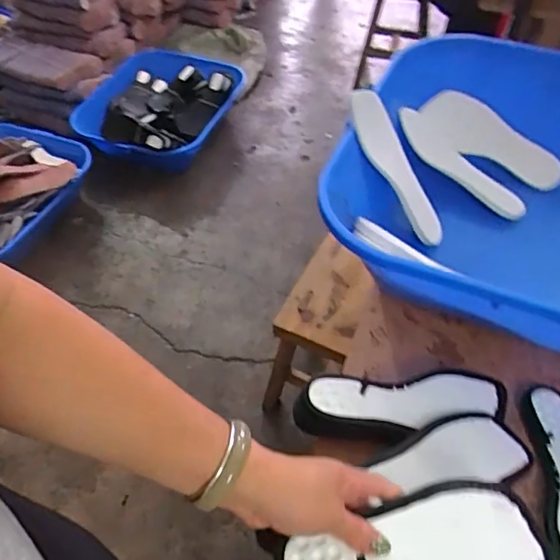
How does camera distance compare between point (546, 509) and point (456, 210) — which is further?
point (456, 210)

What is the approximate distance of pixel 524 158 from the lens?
0.87m

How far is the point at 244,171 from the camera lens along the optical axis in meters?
1.99

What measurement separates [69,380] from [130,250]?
58.78 inches

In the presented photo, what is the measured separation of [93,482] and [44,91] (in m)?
1.51

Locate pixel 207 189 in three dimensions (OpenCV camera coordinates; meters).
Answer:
(-0.257, -0.322, 1.918)

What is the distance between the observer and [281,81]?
2.50 metres

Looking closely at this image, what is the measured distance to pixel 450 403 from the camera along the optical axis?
608mm

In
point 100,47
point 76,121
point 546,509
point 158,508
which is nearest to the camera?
point 546,509

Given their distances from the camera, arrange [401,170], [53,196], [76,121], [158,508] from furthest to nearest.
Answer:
[76,121]
[53,196]
[158,508]
[401,170]

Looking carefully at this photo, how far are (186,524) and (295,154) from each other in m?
1.40

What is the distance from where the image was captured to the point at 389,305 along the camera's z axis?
0.74 meters

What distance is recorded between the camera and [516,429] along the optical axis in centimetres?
60.8

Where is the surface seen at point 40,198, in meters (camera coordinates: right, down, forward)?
(-0.739, -0.253, 1.660)

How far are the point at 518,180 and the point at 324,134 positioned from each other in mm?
1352

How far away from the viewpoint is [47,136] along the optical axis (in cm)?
189.0

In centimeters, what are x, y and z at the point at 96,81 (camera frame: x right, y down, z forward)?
(-71.1, -76.9, 207.9)

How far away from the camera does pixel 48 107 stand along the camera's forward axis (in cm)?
208.5

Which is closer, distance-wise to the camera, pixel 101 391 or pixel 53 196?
pixel 101 391

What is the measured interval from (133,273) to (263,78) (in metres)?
1.28

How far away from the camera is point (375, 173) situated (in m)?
0.76

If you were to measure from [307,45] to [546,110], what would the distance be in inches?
77.80
